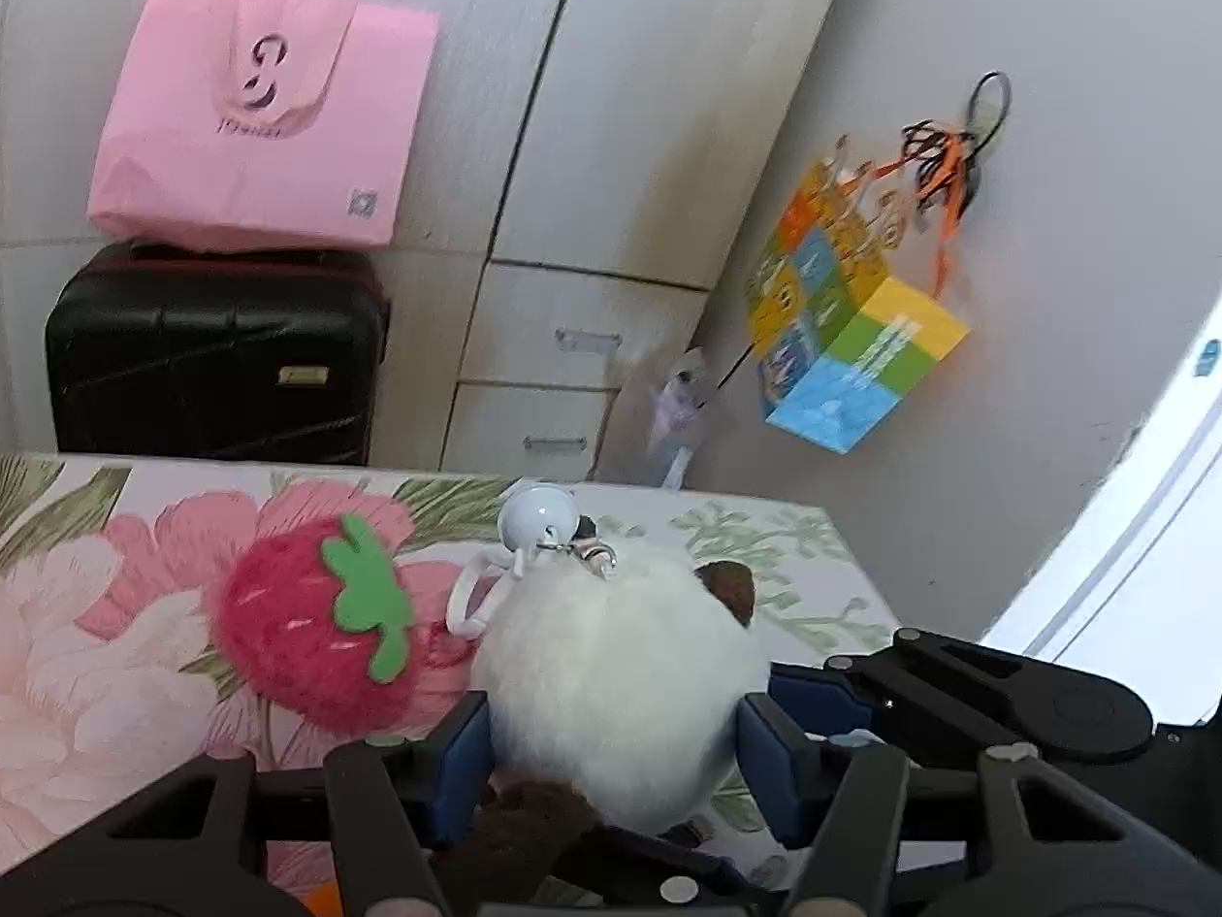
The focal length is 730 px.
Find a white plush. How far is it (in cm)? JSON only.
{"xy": [615, 682], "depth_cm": 13.4}
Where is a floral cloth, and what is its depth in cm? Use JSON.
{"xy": [81, 677], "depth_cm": 16.2}
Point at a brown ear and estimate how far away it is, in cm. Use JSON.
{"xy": [728, 581], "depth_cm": 16.8}
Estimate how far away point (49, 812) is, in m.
0.131
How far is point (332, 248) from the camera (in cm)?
67.8
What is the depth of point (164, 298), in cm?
54.6
